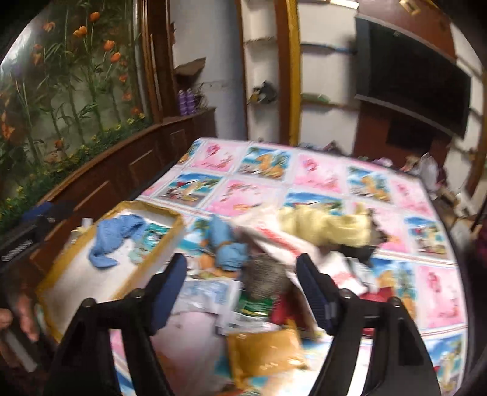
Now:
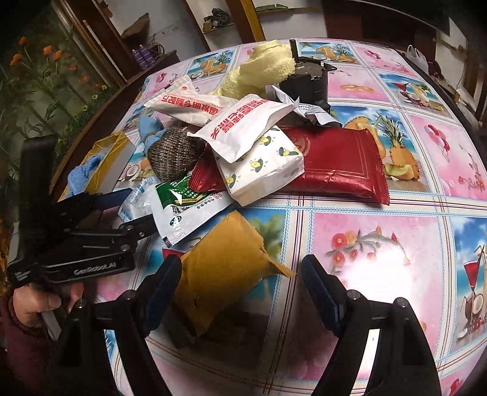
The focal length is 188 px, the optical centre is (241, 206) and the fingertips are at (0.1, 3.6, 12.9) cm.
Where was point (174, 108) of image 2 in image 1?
[264, 238]
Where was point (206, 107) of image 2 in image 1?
[294, 249]
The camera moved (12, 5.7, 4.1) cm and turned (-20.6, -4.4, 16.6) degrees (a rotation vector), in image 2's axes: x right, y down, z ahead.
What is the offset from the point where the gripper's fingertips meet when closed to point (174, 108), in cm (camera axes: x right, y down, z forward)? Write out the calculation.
Same point in image 1: (264, 238)
Lens distortion: too large to triangulate
Estimated depth ≈ 18.2 cm
Right of the camera ≈ -7.5 cm
Down from the camera ≈ -11.1 cm
Offset = (right, down, depth) − fingertips = (-7.5, -11.1, 18.2) − (0.1, 3.6, 12.9) = (-7.6, -14.7, 5.3) cm
Between the fingers? no
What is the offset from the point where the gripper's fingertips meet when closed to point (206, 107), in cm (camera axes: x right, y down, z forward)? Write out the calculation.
Same point in image 1: (294, 249)
Lens distortion: too large to triangulate
Estimated depth ≈ 17.9 cm
Right of the camera ≈ -3.7 cm
Down from the camera ≈ -10.7 cm
Offset = (right, down, depth) − fingertips = (-3.7, -10.7, 17.9) − (0.1, 3.6, 12.9) = (-3.8, -14.3, 5.0) cm
Between the fingers? no
